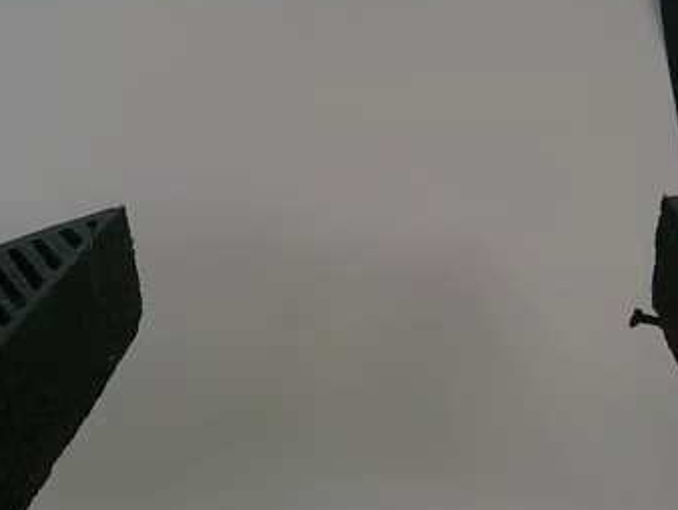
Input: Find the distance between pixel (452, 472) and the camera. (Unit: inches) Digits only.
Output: 10.6
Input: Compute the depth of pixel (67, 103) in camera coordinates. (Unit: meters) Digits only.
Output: 0.395
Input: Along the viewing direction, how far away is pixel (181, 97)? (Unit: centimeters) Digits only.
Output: 39.1
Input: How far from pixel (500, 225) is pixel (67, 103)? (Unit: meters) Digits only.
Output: 0.217
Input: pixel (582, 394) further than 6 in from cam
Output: Yes.
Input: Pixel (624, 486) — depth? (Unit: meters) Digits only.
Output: 0.260
